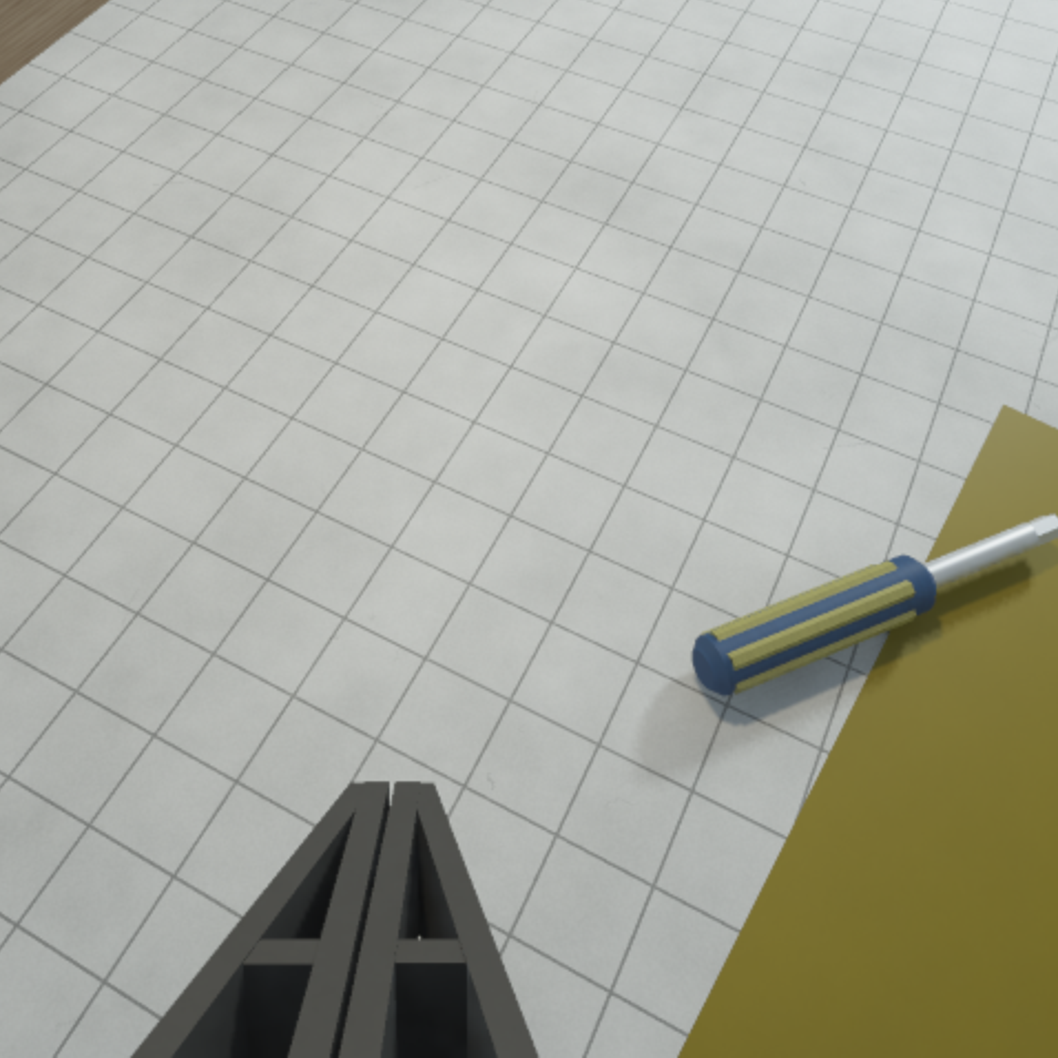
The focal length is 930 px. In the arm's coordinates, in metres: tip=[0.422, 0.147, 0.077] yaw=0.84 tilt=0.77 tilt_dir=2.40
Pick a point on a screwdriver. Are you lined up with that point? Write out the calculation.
Screwdriver: pixel (846, 612)
Spot straight below the gripper: (435, 979)
Gap right in the image ≈ 0.112 m
Gap up in the image ≈ 0.089 m
Image right, in the arm's axes = (cos(yaw), sin(yaw)) = (cos(0.84), sin(0.84)) = (0.667, 0.745)
Image up, in the arm's axes = (-sin(yaw), cos(yaw)) = (-0.745, 0.667)
Move = gap right × image right + gap up × image up = 0.112 × (0.667, 0.745) + 0.089 × (-0.745, 0.667) = (0.008, 0.143) m
New position = tip + move = (0.422, 0.147) + (0.008, 0.143) = (0.430, 0.290) m
Length of the move = √(0.008² + 0.143²) = 0.143 m
Lined up (within 0.02 m)? 0.143 ≥ 0.02, so no
